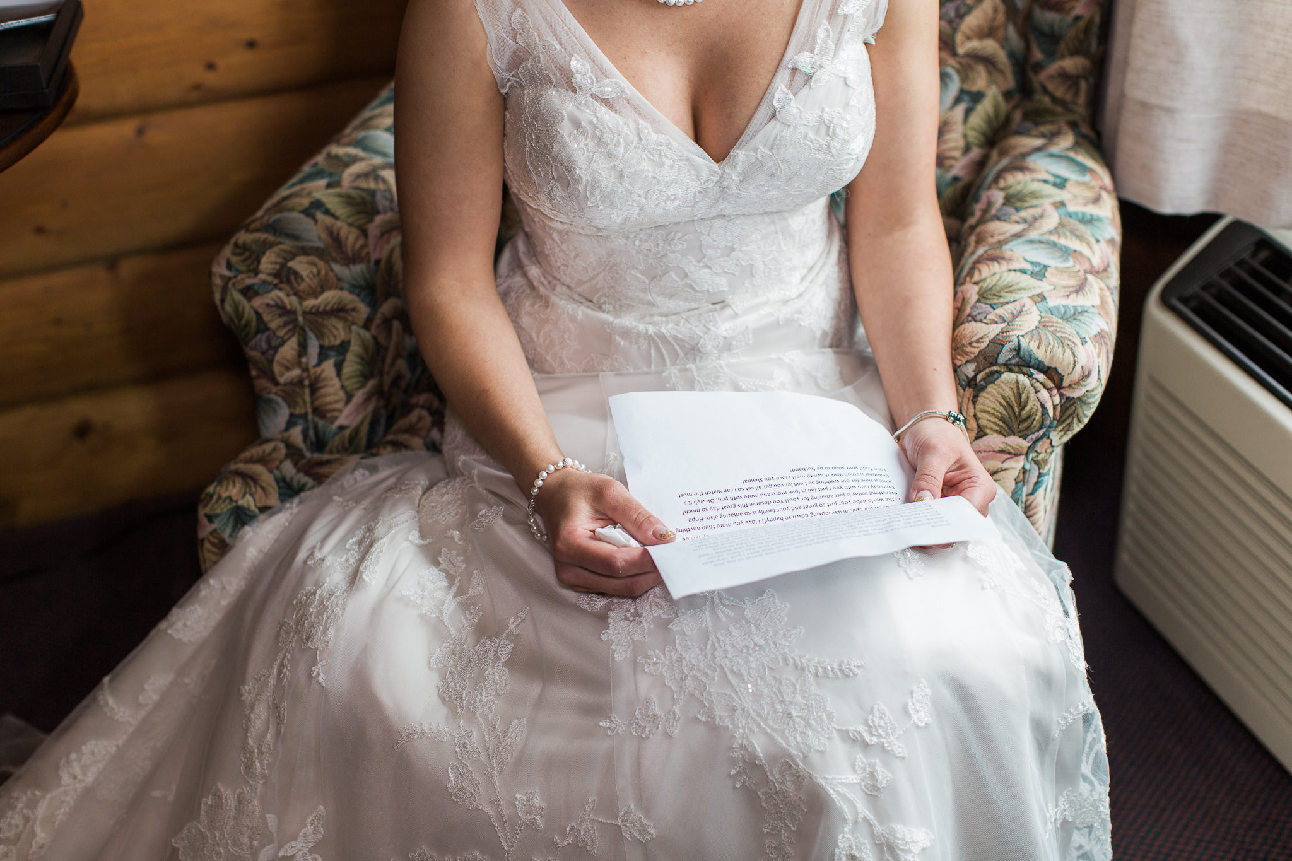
Seen from the camera, the pearl bracelet near (539, 484) lies at a depth of 89.2 centimetres.
The estimate for the length of the pearl bracelet near (539, 484) is 6.0 centimetres.
